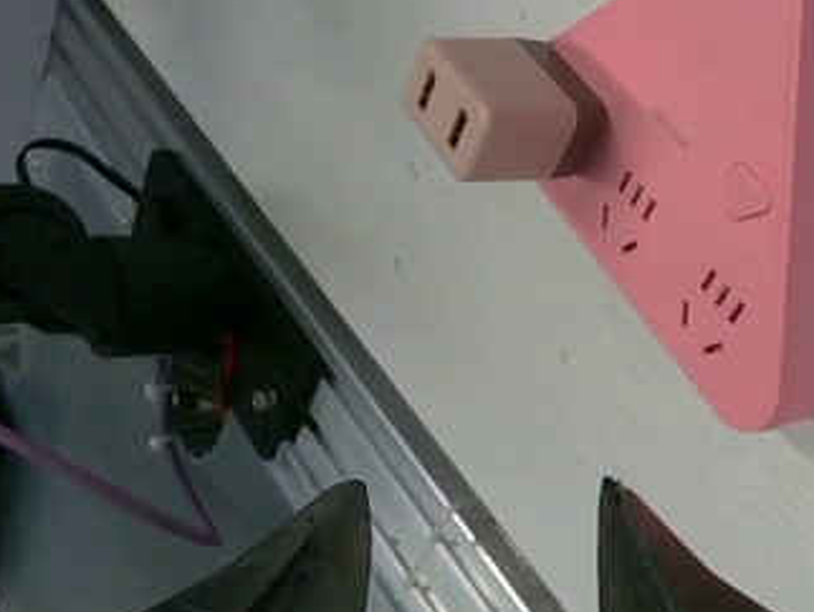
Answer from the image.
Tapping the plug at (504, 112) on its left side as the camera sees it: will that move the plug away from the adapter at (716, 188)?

no

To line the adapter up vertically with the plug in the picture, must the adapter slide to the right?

no

